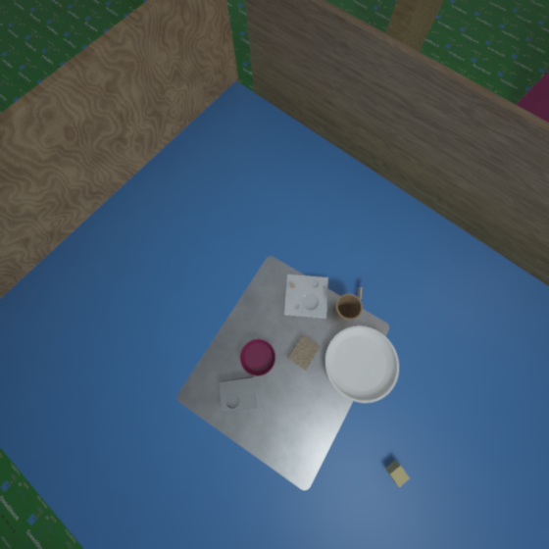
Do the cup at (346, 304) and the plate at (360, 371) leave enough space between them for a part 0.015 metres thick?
yep

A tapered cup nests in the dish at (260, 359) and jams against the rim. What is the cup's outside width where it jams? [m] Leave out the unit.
0.081

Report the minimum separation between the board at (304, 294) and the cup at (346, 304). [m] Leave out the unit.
0.021

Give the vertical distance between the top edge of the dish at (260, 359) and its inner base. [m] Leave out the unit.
0.022

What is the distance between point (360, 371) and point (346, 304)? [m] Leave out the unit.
0.160

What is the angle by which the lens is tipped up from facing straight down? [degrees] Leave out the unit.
15

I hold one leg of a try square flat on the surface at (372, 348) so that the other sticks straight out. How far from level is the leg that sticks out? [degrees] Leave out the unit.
90

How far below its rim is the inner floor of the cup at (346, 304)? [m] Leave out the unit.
0.064

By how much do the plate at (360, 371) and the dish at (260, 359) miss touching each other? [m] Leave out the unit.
0.116

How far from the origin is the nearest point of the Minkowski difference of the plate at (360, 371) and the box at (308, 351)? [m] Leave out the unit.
0.017

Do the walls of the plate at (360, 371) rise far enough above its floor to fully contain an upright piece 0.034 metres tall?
nope

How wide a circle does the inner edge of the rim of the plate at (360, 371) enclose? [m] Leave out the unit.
0.161

